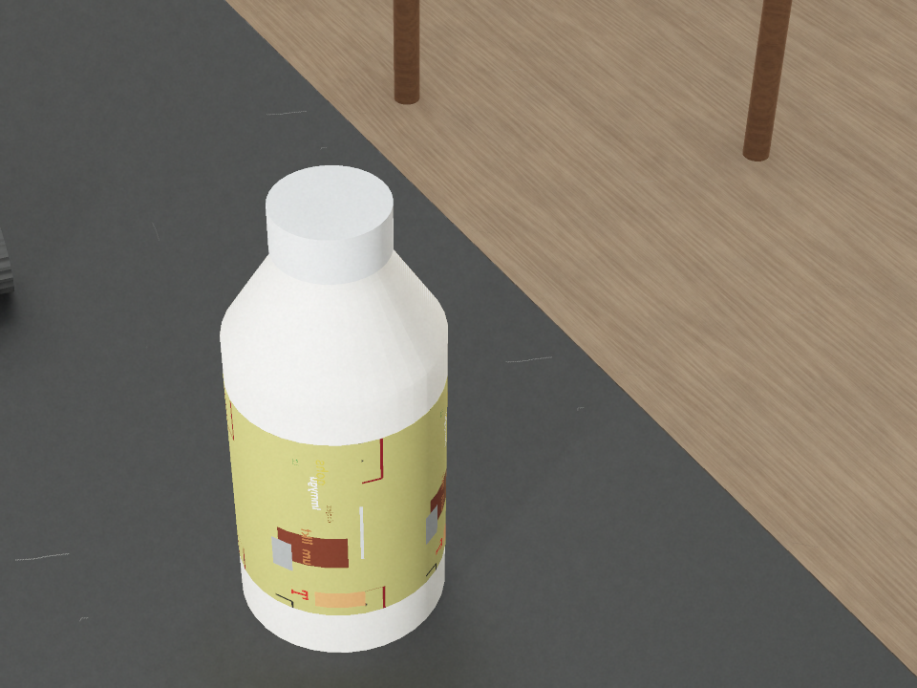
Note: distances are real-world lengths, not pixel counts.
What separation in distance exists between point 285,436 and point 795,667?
0.154 metres

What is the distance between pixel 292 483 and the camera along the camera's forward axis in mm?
459

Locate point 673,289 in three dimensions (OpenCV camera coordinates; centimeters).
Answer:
(20.5, -5.2, 176.2)

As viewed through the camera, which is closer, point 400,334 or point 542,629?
point 400,334

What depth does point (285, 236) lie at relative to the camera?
42.8 cm

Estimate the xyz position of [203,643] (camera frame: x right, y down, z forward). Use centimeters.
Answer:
(-6.9, 8.1, 50.0)

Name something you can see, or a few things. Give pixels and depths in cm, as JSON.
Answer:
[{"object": "bottle", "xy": [337, 420], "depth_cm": 44.3}]

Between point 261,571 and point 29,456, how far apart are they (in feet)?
0.339

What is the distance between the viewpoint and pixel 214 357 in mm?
589

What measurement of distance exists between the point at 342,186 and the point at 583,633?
0.479ft

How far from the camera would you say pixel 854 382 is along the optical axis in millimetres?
1663

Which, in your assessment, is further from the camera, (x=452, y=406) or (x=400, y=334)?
(x=452, y=406)

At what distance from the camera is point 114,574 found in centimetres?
51.8

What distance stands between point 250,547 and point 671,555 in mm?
122

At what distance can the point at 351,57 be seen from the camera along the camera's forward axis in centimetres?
206.8

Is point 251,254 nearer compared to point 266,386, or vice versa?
point 266,386

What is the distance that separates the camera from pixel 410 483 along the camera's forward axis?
18.39 inches

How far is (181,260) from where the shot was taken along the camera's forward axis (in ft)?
2.057
